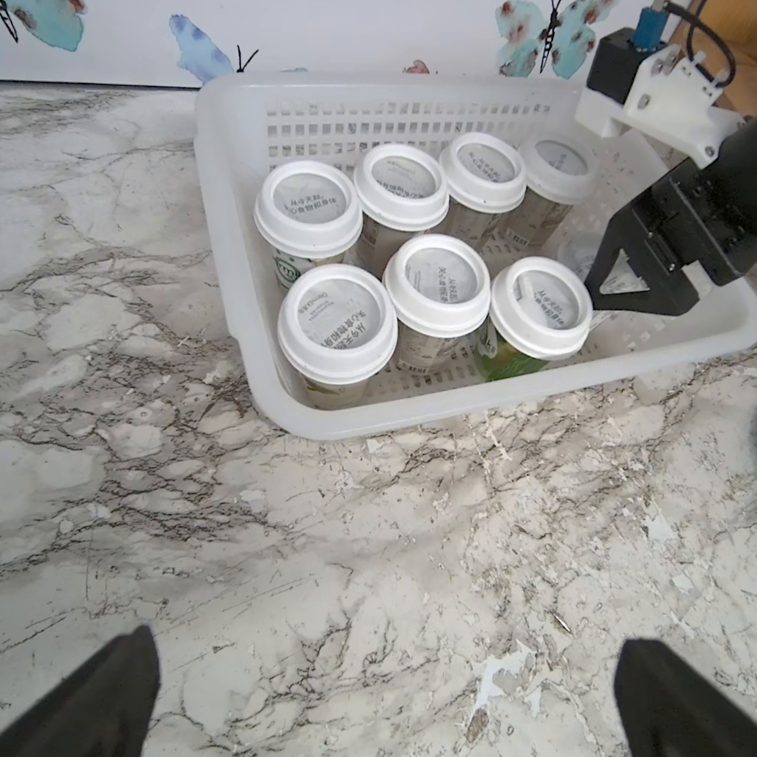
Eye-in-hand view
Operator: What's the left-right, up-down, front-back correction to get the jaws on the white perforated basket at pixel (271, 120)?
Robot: That's 8.1 cm left, 8.5 cm up and 34.0 cm forward.
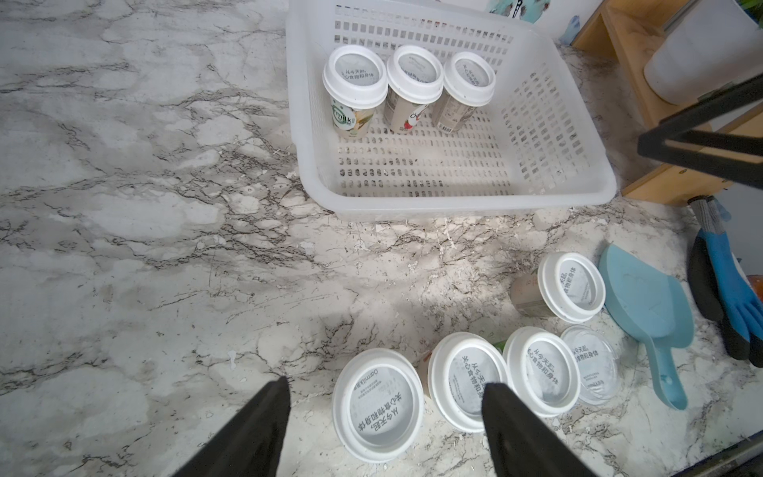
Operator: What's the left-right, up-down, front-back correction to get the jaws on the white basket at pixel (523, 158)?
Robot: That's 19.6 cm right, 1.8 cm up and 32.6 cm forward.
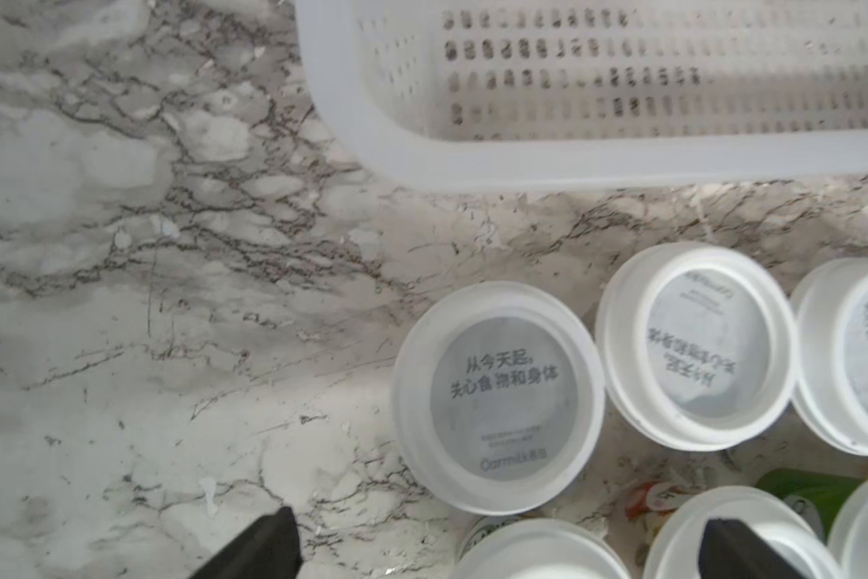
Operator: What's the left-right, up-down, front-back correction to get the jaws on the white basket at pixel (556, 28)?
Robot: That's 3.2 cm right, 9.2 cm up and 21.4 cm forward.
